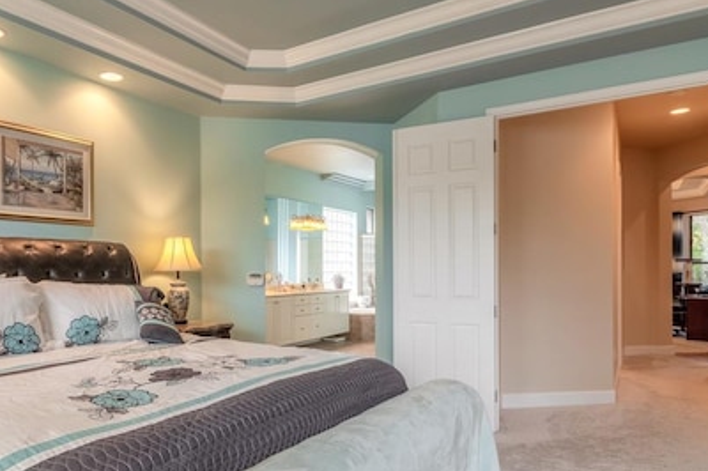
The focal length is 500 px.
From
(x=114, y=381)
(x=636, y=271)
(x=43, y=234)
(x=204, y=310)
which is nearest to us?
(x=114, y=381)

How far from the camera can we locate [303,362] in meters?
2.15

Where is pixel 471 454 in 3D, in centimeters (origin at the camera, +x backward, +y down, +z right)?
(-203, 88, 46)

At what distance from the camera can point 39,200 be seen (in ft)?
10.1

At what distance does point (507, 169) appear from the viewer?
4.90 meters

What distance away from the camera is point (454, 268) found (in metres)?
3.88

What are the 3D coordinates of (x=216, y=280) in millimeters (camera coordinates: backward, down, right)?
(-4493, 426, -1292)

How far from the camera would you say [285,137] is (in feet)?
15.6

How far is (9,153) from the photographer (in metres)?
2.93

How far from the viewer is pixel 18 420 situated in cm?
123

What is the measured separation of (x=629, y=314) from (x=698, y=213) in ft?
12.1

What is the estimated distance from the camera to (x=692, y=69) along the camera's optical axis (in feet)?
11.4

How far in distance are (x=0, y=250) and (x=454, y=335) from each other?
3133mm

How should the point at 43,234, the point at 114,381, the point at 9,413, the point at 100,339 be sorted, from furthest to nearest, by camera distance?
the point at 43,234 → the point at 100,339 → the point at 114,381 → the point at 9,413

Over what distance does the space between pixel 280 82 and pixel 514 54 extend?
1.77 metres

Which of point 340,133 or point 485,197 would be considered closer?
point 485,197

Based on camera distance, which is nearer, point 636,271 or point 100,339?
point 100,339

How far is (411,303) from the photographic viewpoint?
4.00 m

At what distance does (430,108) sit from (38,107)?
3.01 metres

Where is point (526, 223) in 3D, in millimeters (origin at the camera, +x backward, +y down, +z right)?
(-4856, -88, 1535)

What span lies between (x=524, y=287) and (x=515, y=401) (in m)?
1.02

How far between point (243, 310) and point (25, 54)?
2.64 metres

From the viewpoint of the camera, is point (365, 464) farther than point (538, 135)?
No
